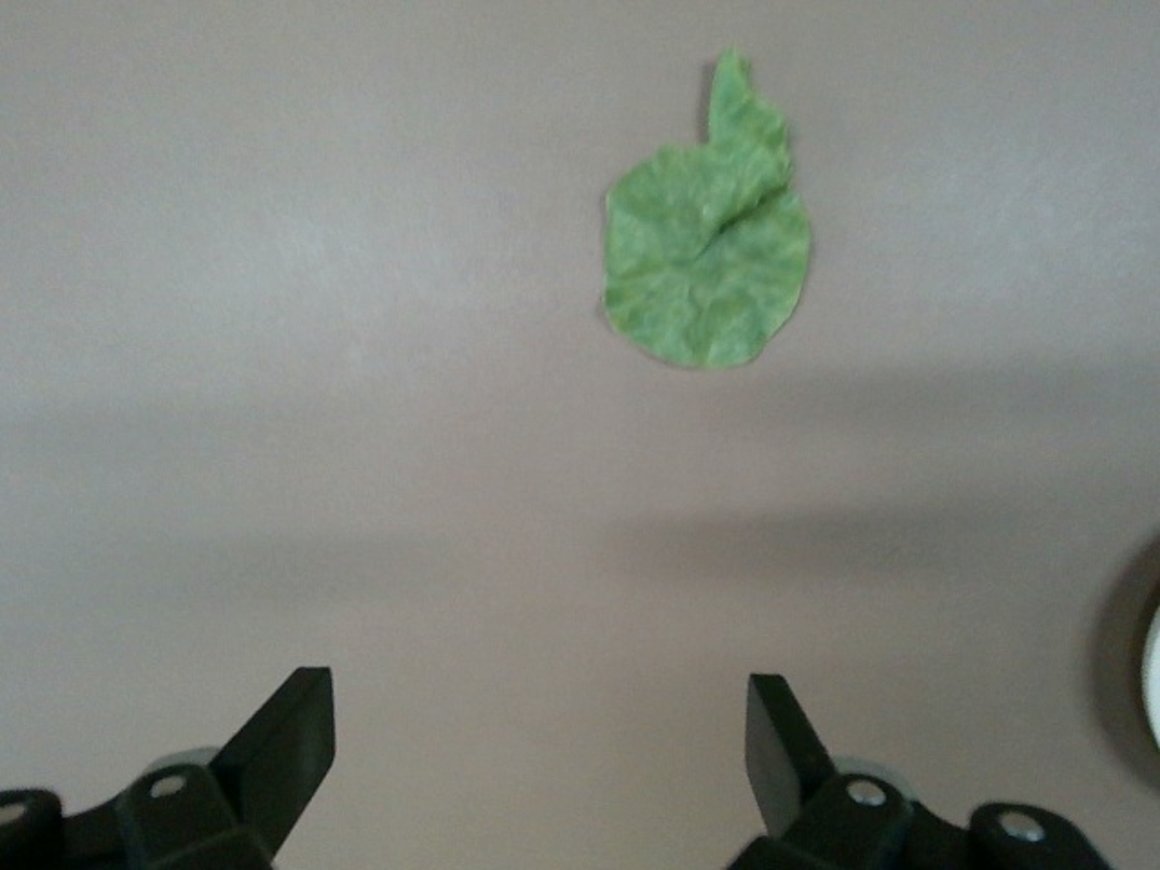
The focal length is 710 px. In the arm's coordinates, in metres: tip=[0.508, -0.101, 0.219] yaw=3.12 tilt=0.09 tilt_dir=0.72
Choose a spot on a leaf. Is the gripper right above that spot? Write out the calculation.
Leaf: pixel (707, 243)
Spot straight below the gripper: (593, 495)
Offset right in the picture ~ 0.059 m
Offset up in the picture ~ 0.131 m
Picture right, in the arm's axes = (cos(yaw), sin(yaw)) = (cos(3.12), sin(3.12)) = (-1.000, 0.022)
Picture up, in the arm's axes = (-sin(yaw), cos(yaw)) = (-0.022, -1.000)
Move = offset right * picture right + offset up * picture up = 0.059 * (-1.000, 0.022) + 0.131 * (-0.022, -1.000) = (-0.062, -0.130) m
Goal = tip + move = (0.508, -0.101) + (-0.062, -0.130) = (0.446, -0.231) m
Distance to move = sqrt((-0.062)**2 + (-0.130)**2) = 0.144 m
Lined up (within 0.02 m)? 0.144 >= 0.02, so no
